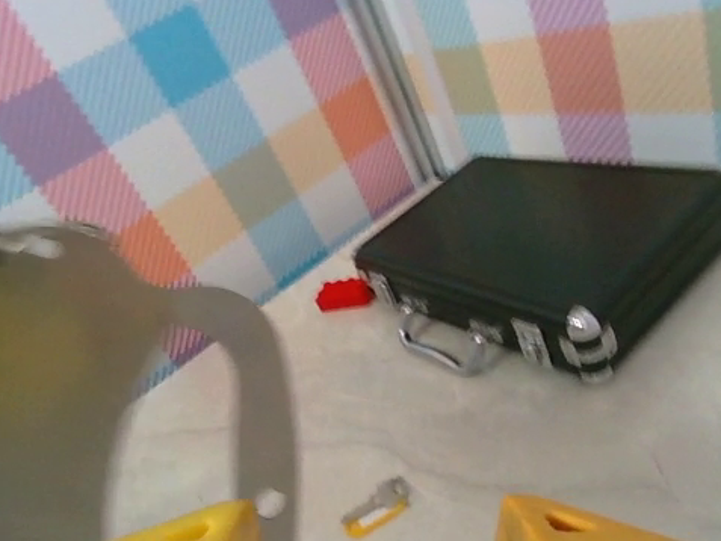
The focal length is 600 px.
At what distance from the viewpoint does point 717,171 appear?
0.466m

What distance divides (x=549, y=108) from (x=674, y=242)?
11.33 inches

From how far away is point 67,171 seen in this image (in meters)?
0.667

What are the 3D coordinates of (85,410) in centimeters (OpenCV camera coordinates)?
(-6.1, 3.1, 12.9)

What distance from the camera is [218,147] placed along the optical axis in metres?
0.753

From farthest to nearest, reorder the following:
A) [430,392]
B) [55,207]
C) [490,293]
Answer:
[55,207]
[430,392]
[490,293]

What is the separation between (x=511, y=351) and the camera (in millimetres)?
496

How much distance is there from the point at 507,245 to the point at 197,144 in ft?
1.378

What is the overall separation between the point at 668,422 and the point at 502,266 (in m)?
0.170

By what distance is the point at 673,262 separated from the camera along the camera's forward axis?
43.1 cm

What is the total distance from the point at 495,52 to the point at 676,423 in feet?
1.543

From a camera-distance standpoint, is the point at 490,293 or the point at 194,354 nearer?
the point at 490,293

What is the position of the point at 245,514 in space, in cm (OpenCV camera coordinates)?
(-1.7, 3.5, 8.4)

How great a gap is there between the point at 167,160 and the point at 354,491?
18.47 inches

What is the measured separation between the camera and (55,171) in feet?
2.168

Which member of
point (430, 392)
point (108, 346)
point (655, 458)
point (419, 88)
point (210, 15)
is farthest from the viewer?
point (419, 88)

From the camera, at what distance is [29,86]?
0.635 meters

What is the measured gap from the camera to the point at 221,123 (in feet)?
2.454

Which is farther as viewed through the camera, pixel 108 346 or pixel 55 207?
pixel 55 207

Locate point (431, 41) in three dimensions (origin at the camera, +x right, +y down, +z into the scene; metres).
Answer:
(0.090, -0.287, 0.762)

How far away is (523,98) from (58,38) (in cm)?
51.2

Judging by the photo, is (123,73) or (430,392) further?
(123,73)

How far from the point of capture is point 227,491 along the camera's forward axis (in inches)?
19.60
